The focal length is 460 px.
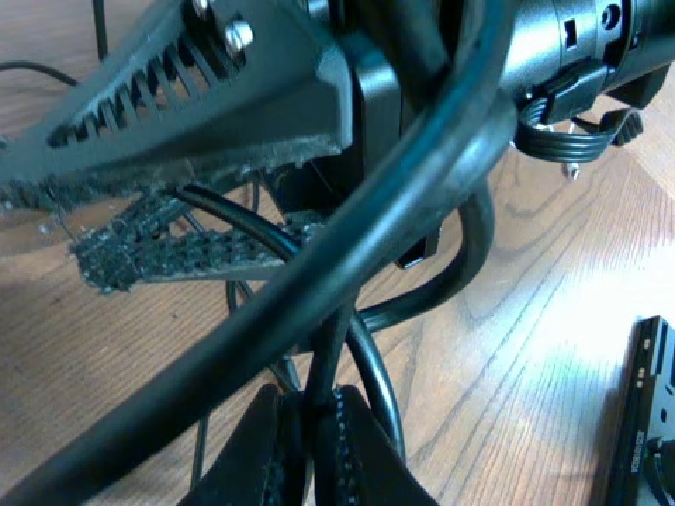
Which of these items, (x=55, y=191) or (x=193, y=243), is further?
(x=193, y=243)

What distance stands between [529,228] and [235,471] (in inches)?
19.89

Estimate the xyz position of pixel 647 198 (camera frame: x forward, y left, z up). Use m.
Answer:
(0.733, -0.483, 0.085)

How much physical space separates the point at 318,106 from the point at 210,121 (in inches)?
0.81

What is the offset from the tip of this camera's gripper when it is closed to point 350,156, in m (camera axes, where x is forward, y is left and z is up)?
(0.012, -0.009, 0.056)

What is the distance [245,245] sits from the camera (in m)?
0.122

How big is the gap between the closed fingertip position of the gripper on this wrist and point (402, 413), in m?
0.235

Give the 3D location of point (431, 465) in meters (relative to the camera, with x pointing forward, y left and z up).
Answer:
(0.305, -0.061, -0.141)

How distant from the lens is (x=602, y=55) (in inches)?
4.87

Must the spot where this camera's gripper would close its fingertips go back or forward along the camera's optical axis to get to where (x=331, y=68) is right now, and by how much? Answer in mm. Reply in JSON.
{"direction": "back", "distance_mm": 17}

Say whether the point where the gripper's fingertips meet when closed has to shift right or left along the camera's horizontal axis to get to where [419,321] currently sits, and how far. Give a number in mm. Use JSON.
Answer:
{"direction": "right", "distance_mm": 69}

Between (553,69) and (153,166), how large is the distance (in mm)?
102

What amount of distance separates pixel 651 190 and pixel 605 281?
33.0 cm

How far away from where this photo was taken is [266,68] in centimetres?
8.0

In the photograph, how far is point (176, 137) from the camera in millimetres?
86

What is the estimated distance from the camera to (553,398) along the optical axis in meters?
0.398

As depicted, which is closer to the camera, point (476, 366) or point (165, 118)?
point (165, 118)

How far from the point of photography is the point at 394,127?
0.098m

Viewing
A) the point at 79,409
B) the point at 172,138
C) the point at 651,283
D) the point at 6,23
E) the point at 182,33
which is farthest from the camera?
the point at 651,283

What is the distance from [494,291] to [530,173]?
22.1cm

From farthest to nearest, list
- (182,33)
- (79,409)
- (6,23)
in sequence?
(6,23) → (79,409) → (182,33)

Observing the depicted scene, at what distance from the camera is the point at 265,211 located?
0.327 metres

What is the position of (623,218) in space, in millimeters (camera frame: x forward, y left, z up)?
(651, -396, 48)

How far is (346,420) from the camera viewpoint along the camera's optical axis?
0.250 feet

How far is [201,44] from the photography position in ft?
0.351

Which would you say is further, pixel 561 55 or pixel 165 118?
pixel 561 55

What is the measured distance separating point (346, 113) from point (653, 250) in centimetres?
71.4
